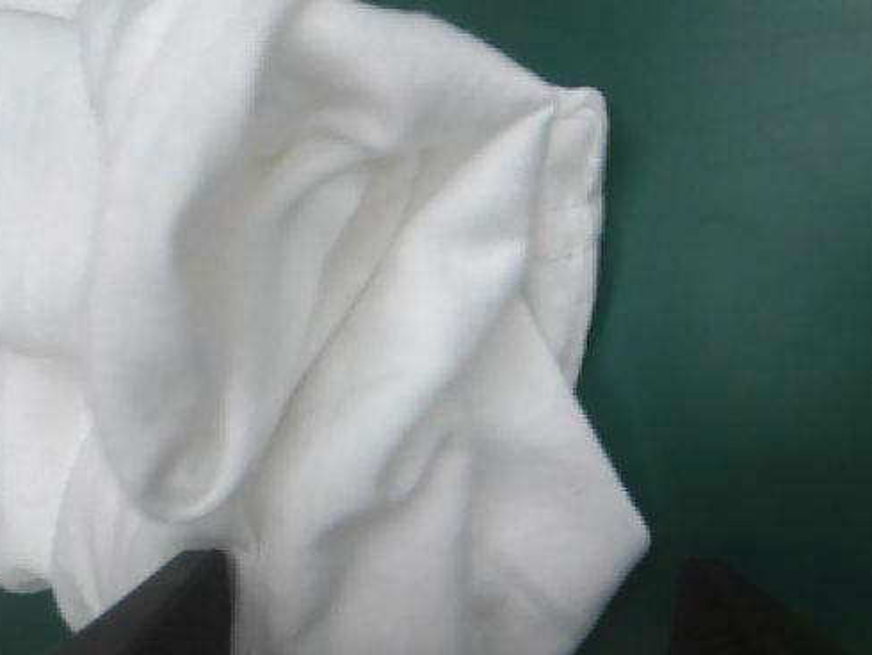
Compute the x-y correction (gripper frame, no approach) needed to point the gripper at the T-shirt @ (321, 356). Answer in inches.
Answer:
Left: 0.7 inches / up: 1.3 inches
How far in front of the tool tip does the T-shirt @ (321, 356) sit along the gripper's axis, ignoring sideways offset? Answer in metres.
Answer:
Roughly 0.015 metres
